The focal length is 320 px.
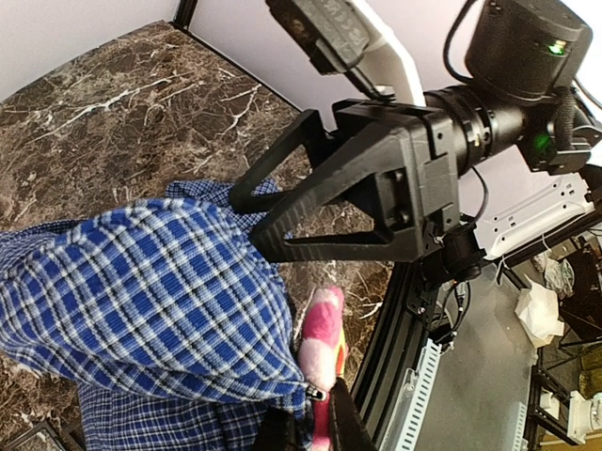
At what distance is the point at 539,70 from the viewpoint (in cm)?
12.3

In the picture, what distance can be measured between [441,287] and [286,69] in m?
0.550

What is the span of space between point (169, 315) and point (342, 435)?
2.52 inches

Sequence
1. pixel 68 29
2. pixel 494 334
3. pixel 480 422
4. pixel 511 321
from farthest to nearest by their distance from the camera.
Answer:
pixel 511 321 → pixel 494 334 → pixel 480 422 → pixel 68 29

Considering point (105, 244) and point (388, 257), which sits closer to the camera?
point (105, 244)

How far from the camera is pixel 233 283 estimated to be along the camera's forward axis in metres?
0.108

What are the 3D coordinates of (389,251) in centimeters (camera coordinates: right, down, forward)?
(4.4, 1.3, 14.7)

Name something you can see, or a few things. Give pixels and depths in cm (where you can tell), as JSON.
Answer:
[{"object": "brooch", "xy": [322, 349]}, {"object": "garment", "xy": [142, 301], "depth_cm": 9.4}]

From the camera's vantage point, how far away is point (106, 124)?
0.420 metres

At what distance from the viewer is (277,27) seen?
0.574 m

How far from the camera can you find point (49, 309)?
0.085 m

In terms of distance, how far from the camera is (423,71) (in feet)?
1.711

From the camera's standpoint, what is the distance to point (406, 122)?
128 millimetres

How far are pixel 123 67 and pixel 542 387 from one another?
4.091 feet

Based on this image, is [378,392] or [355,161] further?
[378,392]

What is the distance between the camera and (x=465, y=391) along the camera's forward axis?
0.503 meters

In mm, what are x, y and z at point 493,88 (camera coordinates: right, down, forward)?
(113, -77, 150)

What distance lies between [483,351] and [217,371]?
67.9 centimetres
